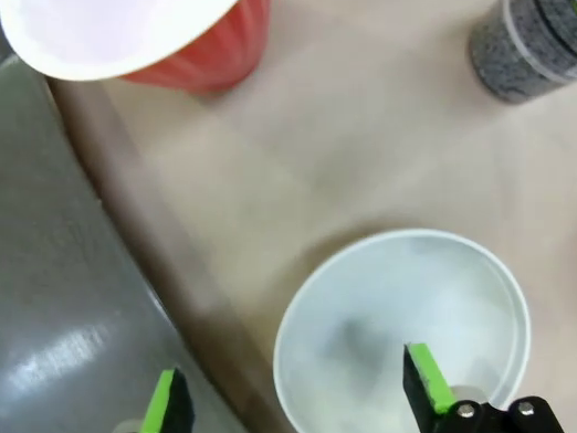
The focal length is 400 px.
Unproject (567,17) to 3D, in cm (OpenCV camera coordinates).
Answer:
(8.8, -6.2, 9.3)

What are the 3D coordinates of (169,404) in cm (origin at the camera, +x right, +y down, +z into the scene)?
(-3.5, 5.6, 10.7)

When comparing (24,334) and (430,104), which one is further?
(24,334)

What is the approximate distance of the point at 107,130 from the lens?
0.667 feet

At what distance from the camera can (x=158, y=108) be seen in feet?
0.657

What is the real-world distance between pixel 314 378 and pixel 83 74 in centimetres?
15.8

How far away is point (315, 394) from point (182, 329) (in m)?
0.082

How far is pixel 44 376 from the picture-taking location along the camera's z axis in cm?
21.5

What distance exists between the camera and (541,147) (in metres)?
0.188

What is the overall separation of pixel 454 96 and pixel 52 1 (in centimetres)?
18.9

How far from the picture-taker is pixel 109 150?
20.4 centimetres

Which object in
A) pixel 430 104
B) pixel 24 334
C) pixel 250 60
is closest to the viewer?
pixel 250 60

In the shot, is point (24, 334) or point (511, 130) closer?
point (511, 130)

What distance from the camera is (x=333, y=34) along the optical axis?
191 millimetres

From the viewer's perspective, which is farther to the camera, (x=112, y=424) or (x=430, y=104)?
(x=112, y=424)

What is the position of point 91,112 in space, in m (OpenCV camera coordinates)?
(-0.111, -0.059, 0.203)

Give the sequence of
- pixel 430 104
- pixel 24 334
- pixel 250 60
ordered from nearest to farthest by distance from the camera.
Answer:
pixel 250 60 < pixel 430 104 < pixel 24 334

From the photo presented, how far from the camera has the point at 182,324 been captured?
210mm

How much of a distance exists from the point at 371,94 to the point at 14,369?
0.286m

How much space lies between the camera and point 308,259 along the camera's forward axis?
0.202 meters

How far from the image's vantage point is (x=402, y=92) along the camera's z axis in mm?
191

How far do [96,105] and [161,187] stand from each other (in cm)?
6.2

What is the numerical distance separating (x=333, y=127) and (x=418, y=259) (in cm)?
7.6
